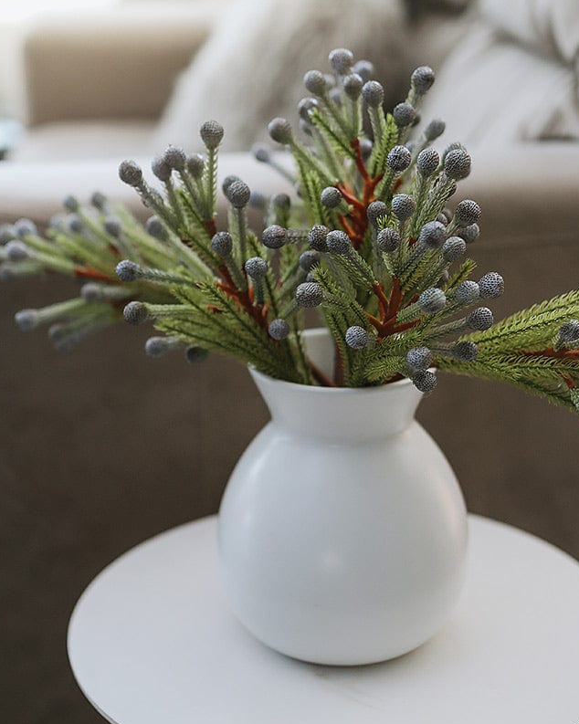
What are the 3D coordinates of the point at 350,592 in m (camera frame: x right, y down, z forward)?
(0.04, 0.14, 0.67)

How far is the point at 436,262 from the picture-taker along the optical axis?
0.61m

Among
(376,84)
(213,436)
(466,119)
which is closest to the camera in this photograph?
(376,84)

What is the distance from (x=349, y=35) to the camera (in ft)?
5.27

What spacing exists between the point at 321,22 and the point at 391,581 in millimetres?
1154

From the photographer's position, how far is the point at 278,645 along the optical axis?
0.70m

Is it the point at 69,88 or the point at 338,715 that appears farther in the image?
the point at 69,88

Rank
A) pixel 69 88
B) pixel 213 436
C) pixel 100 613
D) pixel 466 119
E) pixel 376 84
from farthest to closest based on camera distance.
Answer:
pixel 69 88 → pixel 466 119 → pixel 213 436 → pixel 100 613 → pixel 376 84

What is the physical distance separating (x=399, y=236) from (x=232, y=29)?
1.40 m

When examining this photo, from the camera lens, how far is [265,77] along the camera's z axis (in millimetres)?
1671

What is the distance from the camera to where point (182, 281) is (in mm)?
686

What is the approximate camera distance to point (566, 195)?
94 centimetres

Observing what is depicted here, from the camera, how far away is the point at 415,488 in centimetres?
69

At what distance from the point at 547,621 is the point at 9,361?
485 millimetres

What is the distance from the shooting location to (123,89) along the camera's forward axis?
242 centimetres

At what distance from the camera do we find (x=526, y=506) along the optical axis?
1.02 metres

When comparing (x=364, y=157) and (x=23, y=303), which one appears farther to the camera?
(x=23, y=303)

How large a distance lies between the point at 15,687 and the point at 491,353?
61cm

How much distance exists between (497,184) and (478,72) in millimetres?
679

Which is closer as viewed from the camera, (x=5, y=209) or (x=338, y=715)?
(x=338, y=715)

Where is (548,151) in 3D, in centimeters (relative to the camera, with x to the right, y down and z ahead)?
(25, -20, 104)

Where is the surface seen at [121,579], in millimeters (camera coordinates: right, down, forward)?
(-125, 163, 818)

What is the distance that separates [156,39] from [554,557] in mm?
1858
